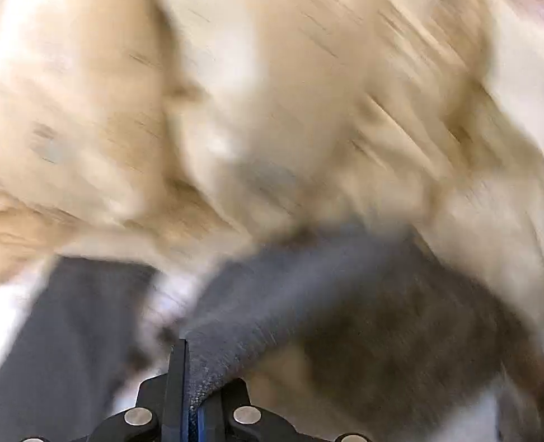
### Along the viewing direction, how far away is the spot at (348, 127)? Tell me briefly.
It's 9.1 in away.

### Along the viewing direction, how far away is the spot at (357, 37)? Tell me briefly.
It's 7.9 in away.

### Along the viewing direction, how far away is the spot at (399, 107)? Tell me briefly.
It's 8.8 in away.

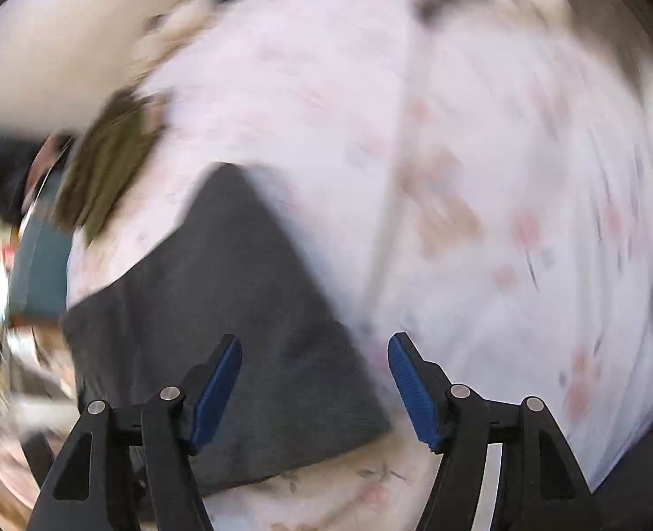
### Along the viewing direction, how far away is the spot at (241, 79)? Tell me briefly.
It's 10.9 in away.

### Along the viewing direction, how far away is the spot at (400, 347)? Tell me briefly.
It's 4.0 in away.

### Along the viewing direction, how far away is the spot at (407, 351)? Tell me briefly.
It's 3.9 in away.

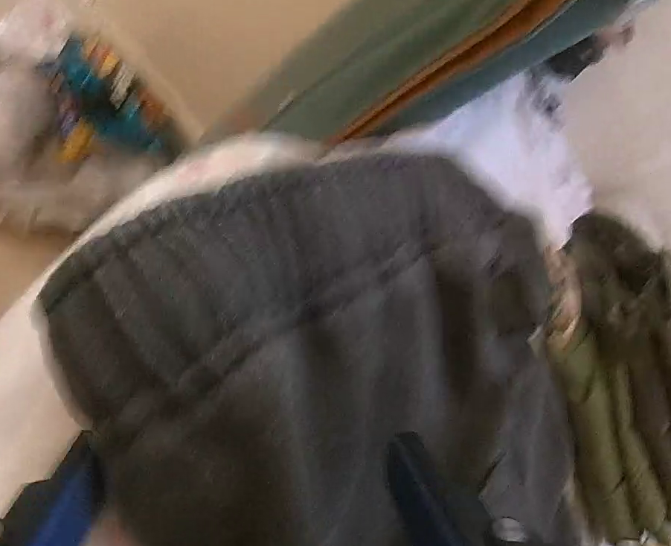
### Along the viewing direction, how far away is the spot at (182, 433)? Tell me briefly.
It's 4.0 in away.

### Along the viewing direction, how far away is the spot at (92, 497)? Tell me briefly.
It's 3.3 in away.

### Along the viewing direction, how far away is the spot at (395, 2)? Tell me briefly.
It's 8.5 in away.

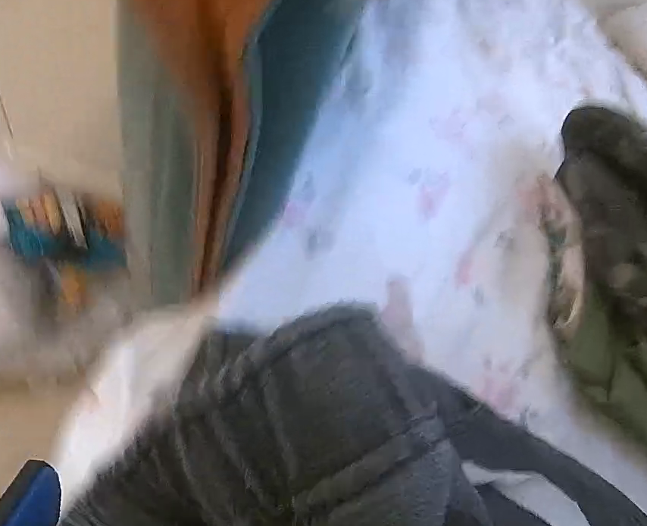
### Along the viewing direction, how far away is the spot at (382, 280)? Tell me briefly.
It's 9.8 in away.

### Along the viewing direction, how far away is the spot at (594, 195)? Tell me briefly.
It's 12.1 in away.

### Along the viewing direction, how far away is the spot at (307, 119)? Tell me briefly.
It's 7.1 in away.

